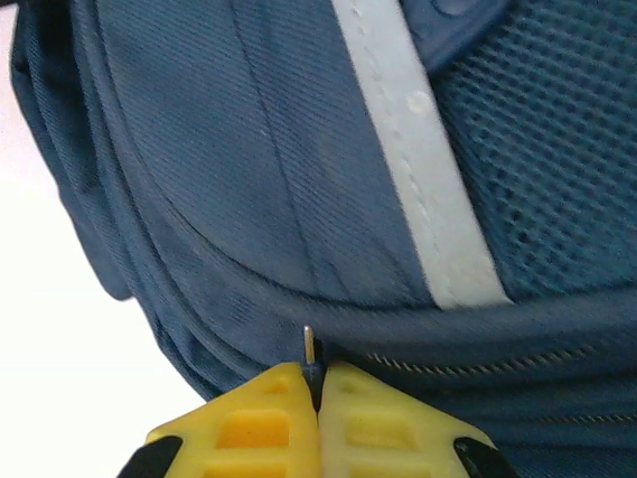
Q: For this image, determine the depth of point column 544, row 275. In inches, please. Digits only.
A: 2.7
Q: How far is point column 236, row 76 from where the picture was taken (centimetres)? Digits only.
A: 8.8
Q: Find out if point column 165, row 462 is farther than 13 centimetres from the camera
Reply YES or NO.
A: NO
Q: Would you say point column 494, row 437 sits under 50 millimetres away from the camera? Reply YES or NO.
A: NO
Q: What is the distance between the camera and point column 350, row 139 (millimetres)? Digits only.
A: 77
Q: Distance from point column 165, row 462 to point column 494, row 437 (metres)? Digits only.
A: 0.063
